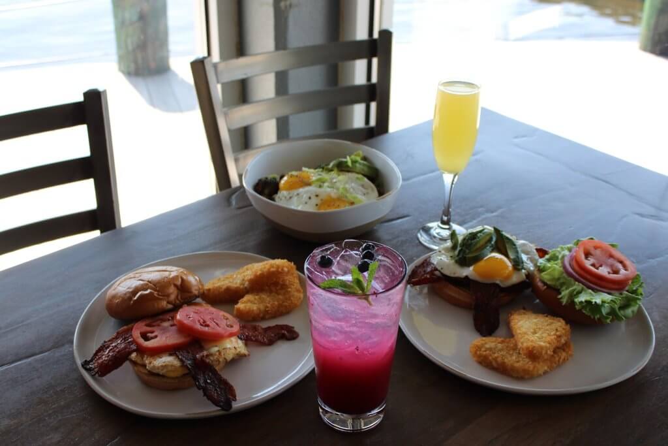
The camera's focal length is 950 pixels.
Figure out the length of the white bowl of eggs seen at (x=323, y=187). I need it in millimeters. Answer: Approx. 185 millimeters
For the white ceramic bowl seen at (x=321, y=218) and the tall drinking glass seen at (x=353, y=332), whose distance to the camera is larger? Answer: The white ceramic bowl
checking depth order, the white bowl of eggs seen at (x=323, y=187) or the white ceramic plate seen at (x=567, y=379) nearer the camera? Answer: The white ceramic plate
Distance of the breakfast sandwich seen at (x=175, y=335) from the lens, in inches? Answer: Approx. 34.8 inches
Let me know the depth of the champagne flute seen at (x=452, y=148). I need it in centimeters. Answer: Approx. 111.9 centimeters
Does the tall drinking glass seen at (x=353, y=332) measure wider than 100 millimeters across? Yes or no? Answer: No
